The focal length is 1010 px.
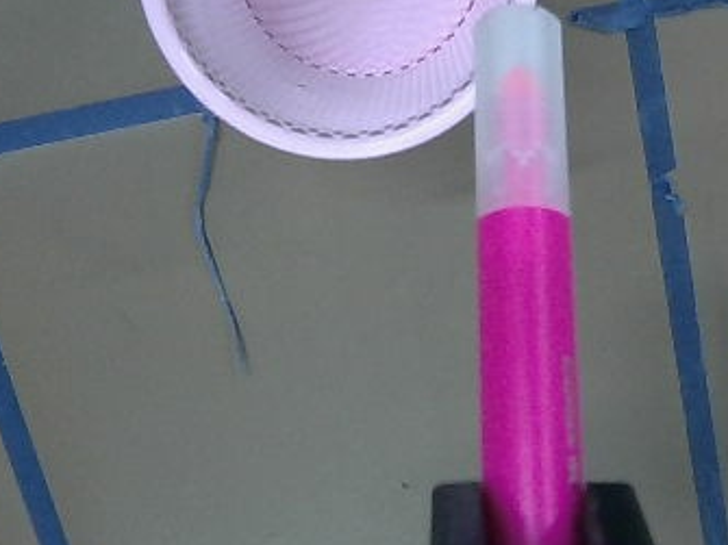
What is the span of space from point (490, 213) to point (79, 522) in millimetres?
271

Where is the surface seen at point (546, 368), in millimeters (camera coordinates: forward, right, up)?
(154, 28, -15)

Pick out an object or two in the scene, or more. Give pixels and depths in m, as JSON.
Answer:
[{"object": "bright pink plastic pen", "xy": [524, 318], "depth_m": 0.156}]

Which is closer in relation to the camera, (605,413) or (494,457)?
(494,457)

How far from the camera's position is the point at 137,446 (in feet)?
1.23

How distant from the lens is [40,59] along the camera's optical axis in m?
0.33

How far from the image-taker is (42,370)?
1.200 feet

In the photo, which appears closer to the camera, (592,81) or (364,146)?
(364,146)

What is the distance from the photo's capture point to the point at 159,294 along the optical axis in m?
0.35

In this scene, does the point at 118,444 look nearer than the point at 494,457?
No

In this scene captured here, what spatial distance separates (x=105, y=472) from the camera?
37.8 cm

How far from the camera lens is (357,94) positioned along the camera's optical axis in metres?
0.29

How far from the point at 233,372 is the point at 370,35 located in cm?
12.8

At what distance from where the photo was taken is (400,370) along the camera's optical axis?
36.0 centimetres

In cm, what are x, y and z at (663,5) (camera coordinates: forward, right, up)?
(31.3, 9.6, 8.6)

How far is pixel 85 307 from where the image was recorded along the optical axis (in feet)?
1.17

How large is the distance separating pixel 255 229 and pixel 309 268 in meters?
0.02

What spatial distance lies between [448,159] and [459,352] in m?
0.07
